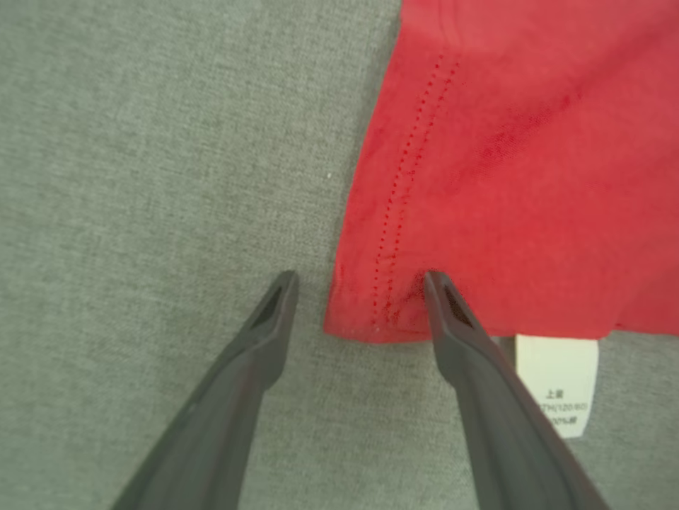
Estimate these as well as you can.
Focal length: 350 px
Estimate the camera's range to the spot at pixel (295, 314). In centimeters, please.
9.7 cm
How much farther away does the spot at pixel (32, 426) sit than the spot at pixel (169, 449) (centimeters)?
3.5 cm
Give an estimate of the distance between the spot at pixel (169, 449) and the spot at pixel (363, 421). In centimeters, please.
5.8 cm
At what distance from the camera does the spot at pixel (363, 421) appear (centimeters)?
10.0 cm
